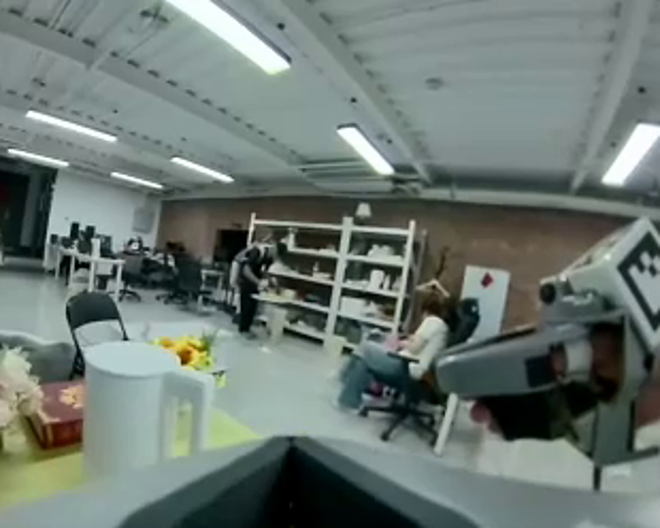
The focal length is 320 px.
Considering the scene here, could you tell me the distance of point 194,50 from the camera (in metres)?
2.402

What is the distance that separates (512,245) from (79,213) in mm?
6566

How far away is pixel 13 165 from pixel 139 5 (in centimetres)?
439.6

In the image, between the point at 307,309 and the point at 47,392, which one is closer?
the point at 47,392

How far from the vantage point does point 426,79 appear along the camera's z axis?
8.343 feet

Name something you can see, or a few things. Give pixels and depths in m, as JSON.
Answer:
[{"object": "kettle", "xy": [135, 405], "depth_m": 0.336}]

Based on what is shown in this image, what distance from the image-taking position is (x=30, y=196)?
402.2 centimetres

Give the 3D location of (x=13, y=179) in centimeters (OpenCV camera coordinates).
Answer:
(-528.3, -153.1, 382.4)

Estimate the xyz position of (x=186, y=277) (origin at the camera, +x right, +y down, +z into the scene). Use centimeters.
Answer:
(-240.3, 22.3, 502.3)

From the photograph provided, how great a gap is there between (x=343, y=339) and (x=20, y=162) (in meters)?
6.202

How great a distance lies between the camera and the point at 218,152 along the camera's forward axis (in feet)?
16.012

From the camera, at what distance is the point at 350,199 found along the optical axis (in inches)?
205.39

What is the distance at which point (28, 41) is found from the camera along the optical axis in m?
1.694

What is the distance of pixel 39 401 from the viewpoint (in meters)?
0.377

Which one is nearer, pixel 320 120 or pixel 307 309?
pixel 320 120

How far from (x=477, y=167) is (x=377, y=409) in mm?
3339

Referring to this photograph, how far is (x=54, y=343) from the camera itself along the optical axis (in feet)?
4.394

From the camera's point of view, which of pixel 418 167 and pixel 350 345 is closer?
pixel 418 167
